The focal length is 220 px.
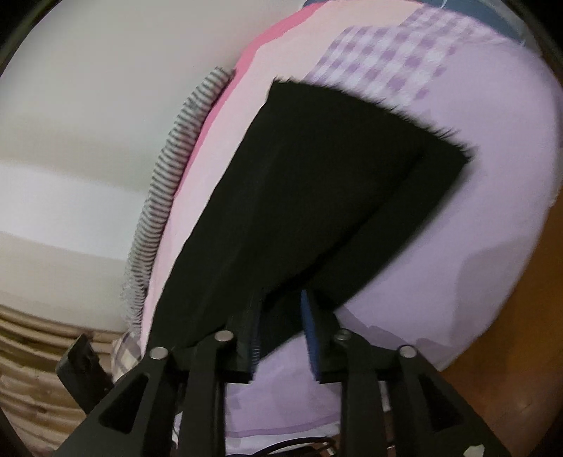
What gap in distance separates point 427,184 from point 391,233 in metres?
0.031

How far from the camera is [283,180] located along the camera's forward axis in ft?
0.524

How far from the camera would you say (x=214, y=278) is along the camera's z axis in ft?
0.721

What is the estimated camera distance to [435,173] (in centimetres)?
8.1

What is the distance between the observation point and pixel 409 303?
86mm

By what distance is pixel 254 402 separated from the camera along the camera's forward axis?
5.66 inches

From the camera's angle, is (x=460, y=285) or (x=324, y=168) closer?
(x=460, y=285)

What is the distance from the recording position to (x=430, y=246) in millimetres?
81

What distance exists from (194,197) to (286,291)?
307mm

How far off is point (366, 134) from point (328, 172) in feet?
0.115

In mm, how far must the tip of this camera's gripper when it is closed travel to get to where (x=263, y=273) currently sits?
35

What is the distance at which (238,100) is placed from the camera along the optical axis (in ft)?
1.070

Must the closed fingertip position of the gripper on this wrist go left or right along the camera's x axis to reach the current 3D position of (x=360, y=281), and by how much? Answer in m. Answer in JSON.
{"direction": "right", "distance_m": 0.041}

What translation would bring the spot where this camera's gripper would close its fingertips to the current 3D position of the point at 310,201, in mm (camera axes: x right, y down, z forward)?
(17, -60, 8)

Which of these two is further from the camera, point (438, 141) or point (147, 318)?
point (147, 318)

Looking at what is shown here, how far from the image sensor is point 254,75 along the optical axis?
302mm

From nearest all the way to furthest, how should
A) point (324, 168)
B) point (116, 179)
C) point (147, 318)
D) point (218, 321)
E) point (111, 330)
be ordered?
point (324, 168)
point (218, 321)
point (116, 179)
point (147, 318)
point (111, 330)

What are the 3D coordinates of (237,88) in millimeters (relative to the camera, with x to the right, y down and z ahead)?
(-89, -300, 353)

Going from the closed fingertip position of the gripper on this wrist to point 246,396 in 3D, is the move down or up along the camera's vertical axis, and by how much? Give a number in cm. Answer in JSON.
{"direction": "down", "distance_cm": 10.4}

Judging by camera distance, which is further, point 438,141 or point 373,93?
point 373,93

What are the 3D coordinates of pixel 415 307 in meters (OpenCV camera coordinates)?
(0.062, 0.032, 0.083)

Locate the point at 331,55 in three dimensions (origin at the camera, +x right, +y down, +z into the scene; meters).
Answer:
(0.052, -0.189, 0.159)

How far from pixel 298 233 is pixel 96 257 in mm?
954

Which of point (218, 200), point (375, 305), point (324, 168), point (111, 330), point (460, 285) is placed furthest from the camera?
point (111, 330)

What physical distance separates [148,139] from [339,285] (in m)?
0.670

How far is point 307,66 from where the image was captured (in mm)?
186

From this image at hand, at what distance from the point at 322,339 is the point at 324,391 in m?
0.061
